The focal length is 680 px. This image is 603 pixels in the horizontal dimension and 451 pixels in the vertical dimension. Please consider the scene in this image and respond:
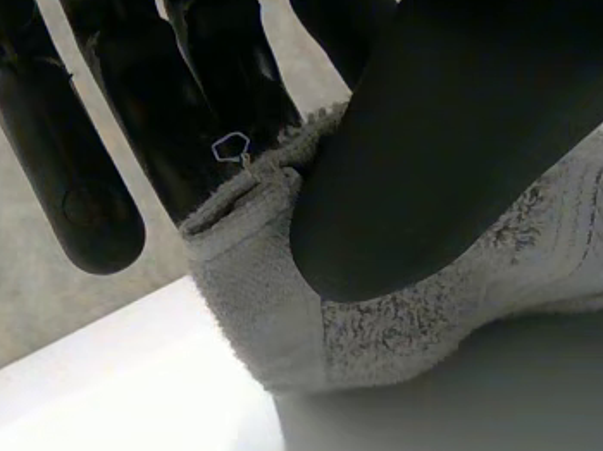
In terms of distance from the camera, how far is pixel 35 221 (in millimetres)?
605

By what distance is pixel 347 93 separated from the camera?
659 millimetres

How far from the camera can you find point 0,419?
0.499 meters

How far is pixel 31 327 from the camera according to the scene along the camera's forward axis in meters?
0.618

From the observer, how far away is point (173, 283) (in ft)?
2.085

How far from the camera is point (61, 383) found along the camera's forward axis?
0.514 metres

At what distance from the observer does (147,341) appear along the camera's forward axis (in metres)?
0.516

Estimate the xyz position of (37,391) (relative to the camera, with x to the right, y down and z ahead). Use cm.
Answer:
(-20.7, 13.0, 52.0)

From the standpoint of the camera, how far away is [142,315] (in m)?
0.581

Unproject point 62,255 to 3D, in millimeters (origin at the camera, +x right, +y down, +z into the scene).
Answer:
(-218, 28, 615)

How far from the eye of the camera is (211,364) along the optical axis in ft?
1.414
